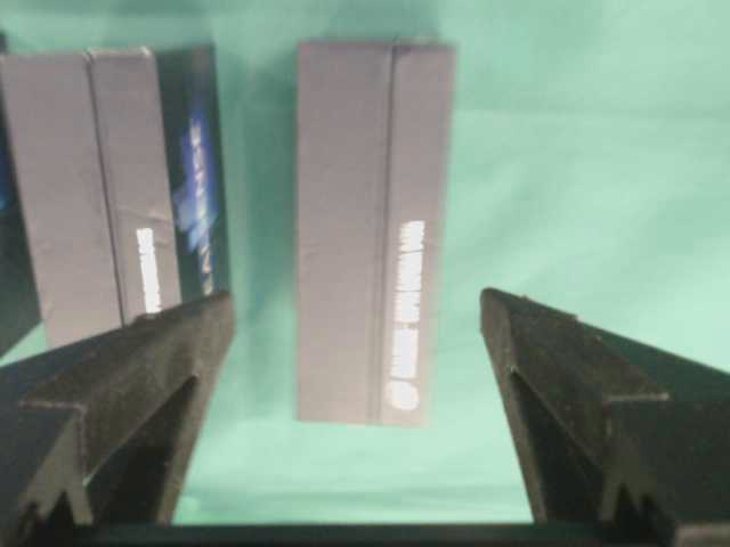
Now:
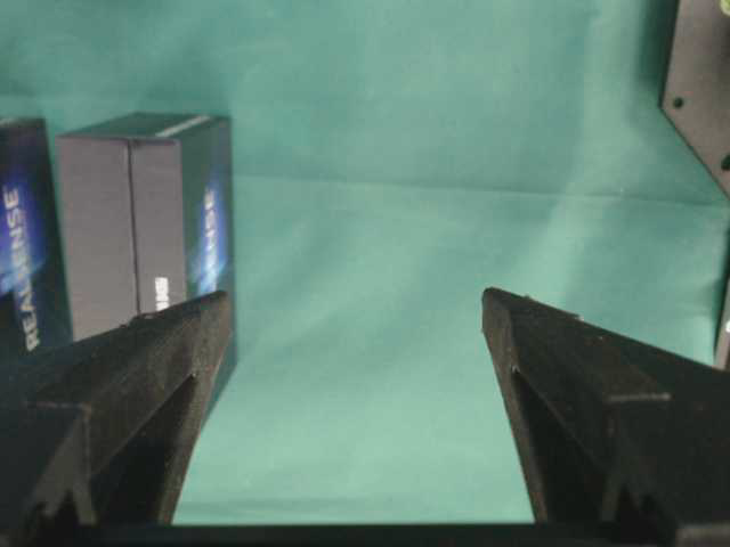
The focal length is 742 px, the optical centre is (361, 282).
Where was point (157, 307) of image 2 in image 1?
[407, 256]
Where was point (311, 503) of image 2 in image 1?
[500, 488]
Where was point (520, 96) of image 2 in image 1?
out of view
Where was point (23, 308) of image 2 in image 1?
[207, 265]
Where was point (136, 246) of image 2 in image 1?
[387, 181]
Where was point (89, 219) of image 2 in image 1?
[332, 147]
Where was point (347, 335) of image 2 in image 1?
[557, 295]
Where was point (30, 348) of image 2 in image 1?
hidden
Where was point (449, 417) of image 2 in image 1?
hidden
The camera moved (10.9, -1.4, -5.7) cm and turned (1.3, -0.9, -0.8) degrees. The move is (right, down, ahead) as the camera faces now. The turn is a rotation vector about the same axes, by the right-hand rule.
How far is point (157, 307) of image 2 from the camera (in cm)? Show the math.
In image 1: (407, 256)
Lens distortion: small
Without the rotation = (407, 256) rotated by (-1.3, 0.9, 0.8) degrees = (419, 274)
Disparity in x = 419 − 157 = 262 px
Pixels from centre = 419 − 361 = 58 px
Depth = (focal length × move right − pixels from centre × move ahead) ÷ disparity = (742 × 10.9 − 58 × (-5.7)) ÷ 262 = (8087.8 − (-330.6)) ÷ 262 = 8418.4 ÷ 262 = 32.1 cm
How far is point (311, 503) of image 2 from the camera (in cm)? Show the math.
In image 1: (500, 488)
Lens distortion: small
Without the rotation = (500, 488) rotated by (-1.3, 0.9, 0.8) degrees = (510, 509)
Disparity in x = 510 − 311 = 199 px
Pixels from centre = 510 − 361 = 149 px
Depth = (focal length × move right − pixels from centre × move ahead) ÷ disparity = (742 × 10.9 − 149 × (-5.7)) ÷ 199 = (8087.8 − (-849.3)) ÷ 199 = 8937.1 ÷ 199 = 44.9 cm
